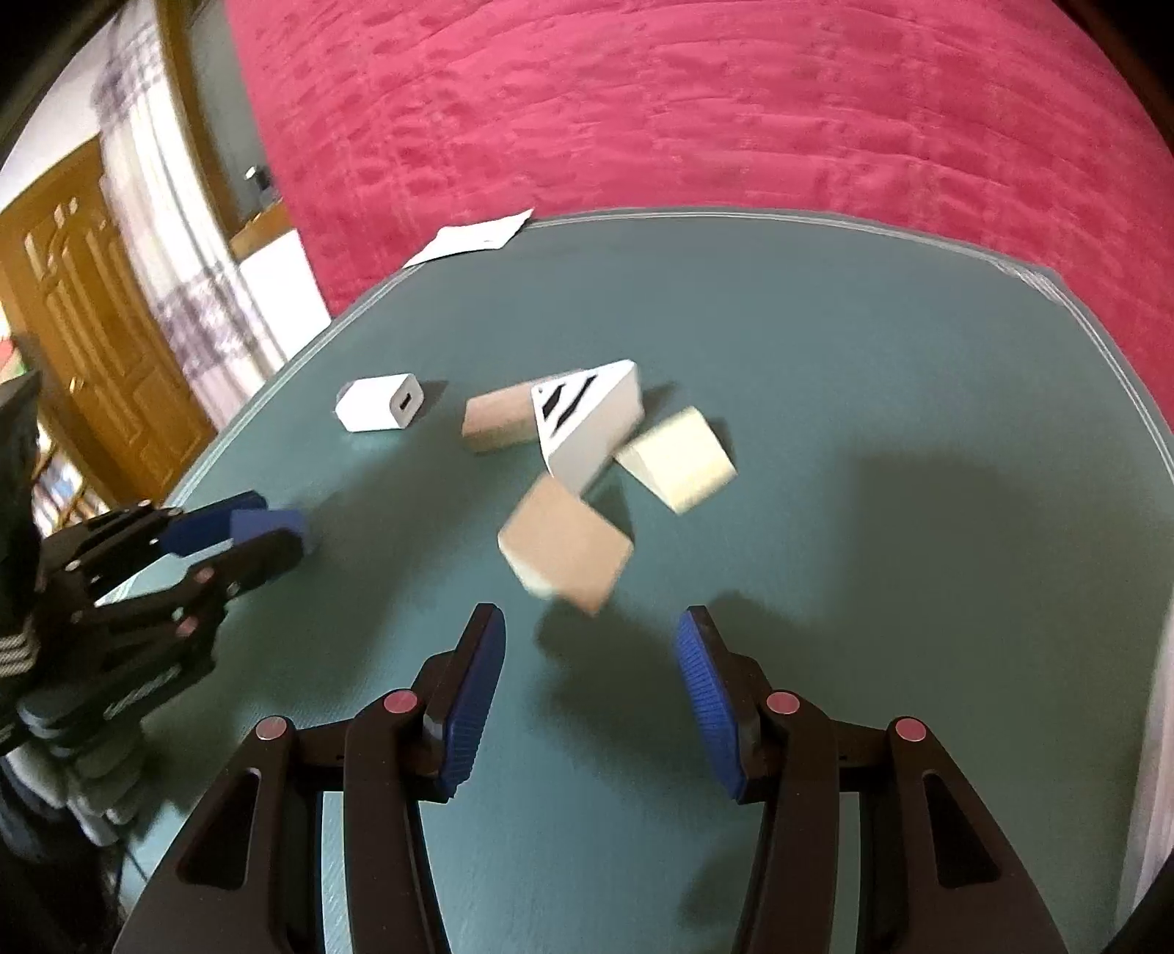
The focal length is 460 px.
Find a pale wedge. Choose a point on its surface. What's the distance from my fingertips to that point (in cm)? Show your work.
Where the fingertips would meet: pixel (592, 622), depth ≈ 12.9 cm
Pale wedge: pixel (679, 459), depth ≈ 16.0 cm
Forward = object depth - fingertip depth = 16.0 - 12.9 = 3.1 cm
Right of the fingertips ≈ 3.1 cm
Down from the fingertips ≈ -5.0 cm
Distance = sqrt(forward^2 + right^2 + down^2) = sqrt(3.1^2 + 3.1^2 + (-5.0)^2) = 6.6 cm
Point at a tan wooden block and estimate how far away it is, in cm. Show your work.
Location: (566, 544)
Edges: (513, 511), (612, 591)
Size in pixels = sqrt((612 - 513)^2 + (591 - 511)^2) = 127 px
Real size ≈ 4.1 cm
Distance from the camera = focal length * real size / size in pixels = 460 * 4.1 / 127 = 14.9 cm
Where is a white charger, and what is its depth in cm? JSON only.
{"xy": [382, 402], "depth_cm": 22.0}
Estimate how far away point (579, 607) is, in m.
0.14
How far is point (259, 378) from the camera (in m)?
1.59
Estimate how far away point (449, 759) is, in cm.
6.7
